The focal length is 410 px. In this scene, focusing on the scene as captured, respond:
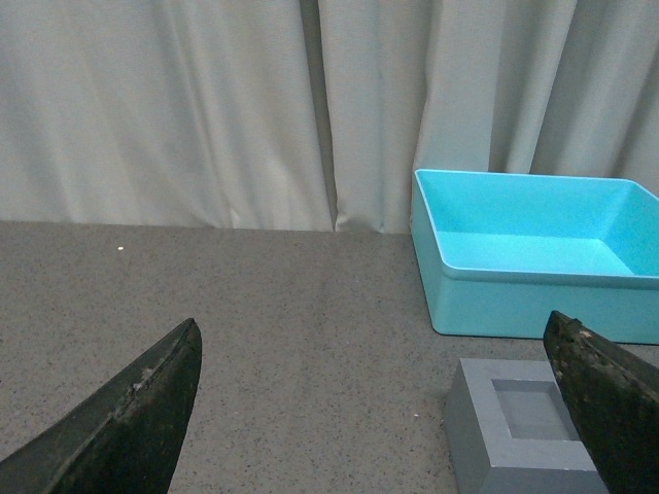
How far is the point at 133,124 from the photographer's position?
56.8cm

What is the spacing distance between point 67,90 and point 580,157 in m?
0.723

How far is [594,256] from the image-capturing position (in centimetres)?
60.3

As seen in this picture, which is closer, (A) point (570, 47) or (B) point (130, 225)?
(A) point (570, 47)

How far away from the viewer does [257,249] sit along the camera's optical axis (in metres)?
0.606

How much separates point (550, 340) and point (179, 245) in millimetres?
580

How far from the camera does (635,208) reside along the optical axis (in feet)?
1.902

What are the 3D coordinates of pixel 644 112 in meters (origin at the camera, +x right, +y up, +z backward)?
(0.448, 0.200, -0.578)

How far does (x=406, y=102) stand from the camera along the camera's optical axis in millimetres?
558

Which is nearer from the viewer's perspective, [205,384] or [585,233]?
[205,384]

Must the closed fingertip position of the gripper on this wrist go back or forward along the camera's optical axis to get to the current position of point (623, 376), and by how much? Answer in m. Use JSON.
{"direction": "back", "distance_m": 0.027}

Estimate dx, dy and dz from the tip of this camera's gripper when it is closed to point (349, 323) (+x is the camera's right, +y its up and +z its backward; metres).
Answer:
(0.014, -0.063, -0.376)

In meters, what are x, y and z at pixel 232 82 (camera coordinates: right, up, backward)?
(-0.127, 0.224, -0.538)

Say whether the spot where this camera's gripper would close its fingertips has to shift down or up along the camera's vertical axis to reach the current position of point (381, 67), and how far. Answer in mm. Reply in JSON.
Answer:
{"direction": "up", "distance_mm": 257}

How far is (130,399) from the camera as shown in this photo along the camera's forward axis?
0.070 meters

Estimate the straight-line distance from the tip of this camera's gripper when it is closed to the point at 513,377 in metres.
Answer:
0.268

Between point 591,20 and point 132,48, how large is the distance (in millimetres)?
579

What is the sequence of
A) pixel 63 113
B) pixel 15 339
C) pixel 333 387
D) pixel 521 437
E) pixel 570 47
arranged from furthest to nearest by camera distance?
pixel 63 113, pixel 570 47, pixel 15 339, pixel 333 387, pixel 521 437

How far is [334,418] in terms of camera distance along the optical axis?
374 mm

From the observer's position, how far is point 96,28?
50.6 centimetres

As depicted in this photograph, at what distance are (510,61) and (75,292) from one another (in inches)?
24.78

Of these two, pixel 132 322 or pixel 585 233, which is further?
pixel 585 233

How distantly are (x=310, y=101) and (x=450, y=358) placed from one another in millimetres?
366

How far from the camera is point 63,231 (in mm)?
632

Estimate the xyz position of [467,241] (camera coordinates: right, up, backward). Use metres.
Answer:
(0.213, 0.018, -0.629)

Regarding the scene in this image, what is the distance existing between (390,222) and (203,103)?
0.322 m

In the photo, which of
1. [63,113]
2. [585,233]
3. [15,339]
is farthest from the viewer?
[585,233]
